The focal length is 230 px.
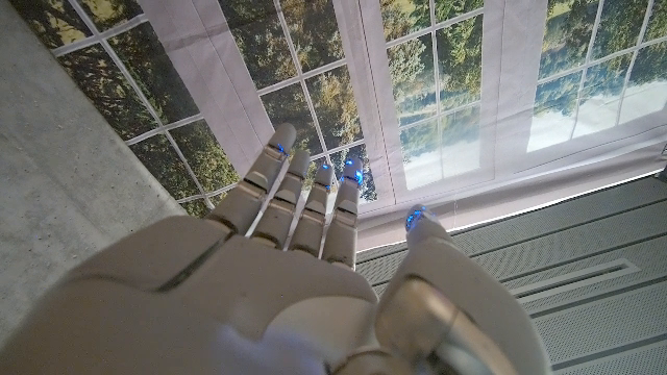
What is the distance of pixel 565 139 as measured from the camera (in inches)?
28.41

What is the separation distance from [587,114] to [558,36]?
0.257 m

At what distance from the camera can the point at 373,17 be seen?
20.84 inches

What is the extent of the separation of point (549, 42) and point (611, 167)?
499mm

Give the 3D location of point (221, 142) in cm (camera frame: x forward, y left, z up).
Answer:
(63.7, 31.6, 13.5)

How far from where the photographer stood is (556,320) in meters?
1.137

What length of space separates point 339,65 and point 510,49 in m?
0.433

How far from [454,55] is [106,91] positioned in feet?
2.778

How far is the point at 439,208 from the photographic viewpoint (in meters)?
0.810

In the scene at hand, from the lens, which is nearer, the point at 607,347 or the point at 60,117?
the point at 60,117

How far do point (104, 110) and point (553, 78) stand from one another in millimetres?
1164

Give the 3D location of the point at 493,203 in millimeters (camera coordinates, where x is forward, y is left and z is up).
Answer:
(803, -537, -26)

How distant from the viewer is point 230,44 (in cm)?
52.8

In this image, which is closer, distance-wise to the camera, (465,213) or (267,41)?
(267,41)

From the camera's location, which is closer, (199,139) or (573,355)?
(199,139)

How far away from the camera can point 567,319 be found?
1130mm

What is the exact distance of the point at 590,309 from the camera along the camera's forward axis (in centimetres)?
113.5

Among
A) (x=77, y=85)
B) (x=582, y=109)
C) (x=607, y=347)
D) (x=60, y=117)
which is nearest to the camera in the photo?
(x=60, y=117)

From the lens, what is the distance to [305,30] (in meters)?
0.530

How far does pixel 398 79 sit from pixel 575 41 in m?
0.455

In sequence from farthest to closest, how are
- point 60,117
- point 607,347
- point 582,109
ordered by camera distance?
point 607,347 → point 582,109 → point 60,117

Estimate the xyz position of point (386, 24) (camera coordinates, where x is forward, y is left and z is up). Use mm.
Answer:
(538, -112, 364)

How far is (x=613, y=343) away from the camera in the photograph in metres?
1.040
